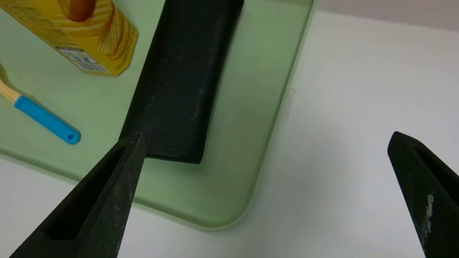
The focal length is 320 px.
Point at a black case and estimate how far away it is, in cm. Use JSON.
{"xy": [168, 114], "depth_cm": 25.9}
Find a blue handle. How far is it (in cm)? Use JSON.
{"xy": [26, 105], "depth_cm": 31.5}
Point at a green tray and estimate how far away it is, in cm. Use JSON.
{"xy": [199, 194], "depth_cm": 27.4}
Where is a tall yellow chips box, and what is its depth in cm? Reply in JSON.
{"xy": [61, 6], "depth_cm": 23.5}
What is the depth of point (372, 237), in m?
0.241
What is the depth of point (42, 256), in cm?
6.7
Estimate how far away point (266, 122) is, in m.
0.279
